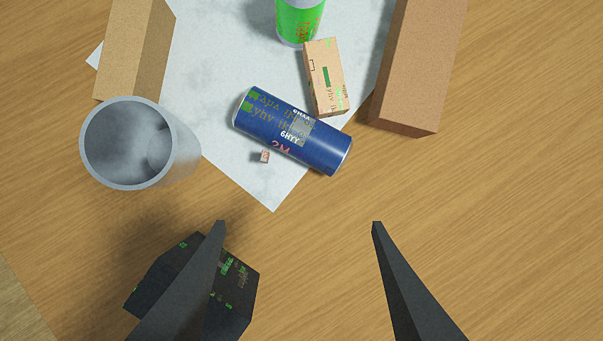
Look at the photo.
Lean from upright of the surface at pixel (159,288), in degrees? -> 90
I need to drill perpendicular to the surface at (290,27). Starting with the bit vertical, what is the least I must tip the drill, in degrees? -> 90
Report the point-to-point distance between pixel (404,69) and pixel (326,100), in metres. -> 0.092
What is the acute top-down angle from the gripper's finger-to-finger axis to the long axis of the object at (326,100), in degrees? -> 78
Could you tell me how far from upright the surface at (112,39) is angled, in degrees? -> 90
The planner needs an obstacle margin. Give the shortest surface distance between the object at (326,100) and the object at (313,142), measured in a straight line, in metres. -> 0.004
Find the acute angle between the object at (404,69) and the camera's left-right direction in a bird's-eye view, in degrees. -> 76
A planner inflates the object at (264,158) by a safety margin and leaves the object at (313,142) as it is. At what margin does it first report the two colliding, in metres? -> 0.007
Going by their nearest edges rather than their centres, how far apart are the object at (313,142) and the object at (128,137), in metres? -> 0.043
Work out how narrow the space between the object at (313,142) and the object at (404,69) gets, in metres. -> 0.030
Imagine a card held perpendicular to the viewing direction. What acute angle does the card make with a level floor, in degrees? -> 4
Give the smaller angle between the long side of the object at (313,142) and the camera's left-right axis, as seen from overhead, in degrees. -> 27
